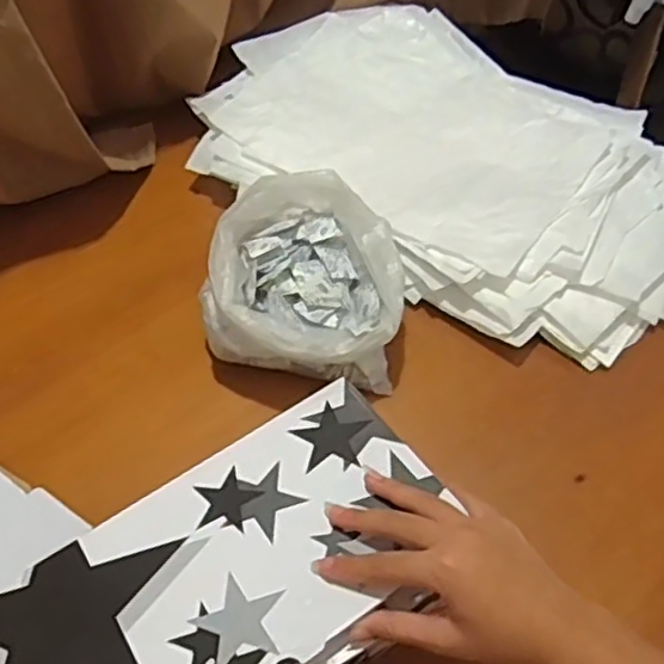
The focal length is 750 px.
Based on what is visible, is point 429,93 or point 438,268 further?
point 429,93

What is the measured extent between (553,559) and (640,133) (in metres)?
0.42

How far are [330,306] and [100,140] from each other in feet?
1.20

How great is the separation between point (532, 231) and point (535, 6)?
0.55m

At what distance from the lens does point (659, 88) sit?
4.980 ft

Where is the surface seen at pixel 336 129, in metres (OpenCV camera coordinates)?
(0.004, -0.206, 0.764)

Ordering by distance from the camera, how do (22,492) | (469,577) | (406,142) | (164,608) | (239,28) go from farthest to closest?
(239,28)
(406,142)
(22,492)
(164,608)
(469,577)

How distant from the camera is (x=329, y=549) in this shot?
449 millimetres

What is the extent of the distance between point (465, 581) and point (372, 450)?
12.0cm

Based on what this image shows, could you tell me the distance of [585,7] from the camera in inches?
66.56

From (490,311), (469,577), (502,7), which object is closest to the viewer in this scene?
(469,577)

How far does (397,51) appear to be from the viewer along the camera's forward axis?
2.657 feet

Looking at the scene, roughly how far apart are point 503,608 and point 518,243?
0.35 metres

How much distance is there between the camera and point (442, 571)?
0.40 m

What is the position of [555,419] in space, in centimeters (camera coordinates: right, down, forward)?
(18.5, 7.3, 62.5)

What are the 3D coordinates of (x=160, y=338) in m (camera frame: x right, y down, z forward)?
(-0.153, 0.006, 0.670)

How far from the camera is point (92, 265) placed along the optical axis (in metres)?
0.71

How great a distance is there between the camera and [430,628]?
40.7 cm

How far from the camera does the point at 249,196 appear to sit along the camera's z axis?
0.63 m

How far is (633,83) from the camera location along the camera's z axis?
1.04m

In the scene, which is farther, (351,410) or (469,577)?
(351,410)

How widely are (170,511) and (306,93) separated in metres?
0.47
